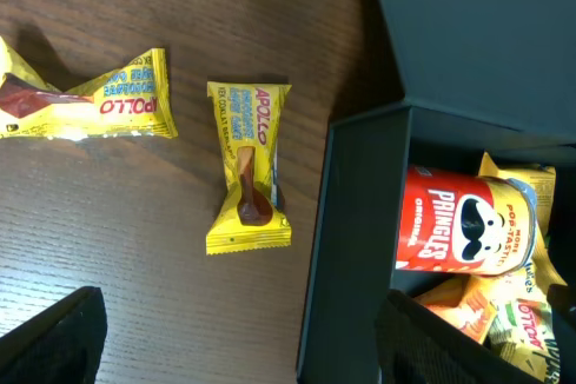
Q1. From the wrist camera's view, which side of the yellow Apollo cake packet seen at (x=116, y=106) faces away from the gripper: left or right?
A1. left

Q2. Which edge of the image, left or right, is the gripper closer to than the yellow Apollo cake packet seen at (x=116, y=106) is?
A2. right

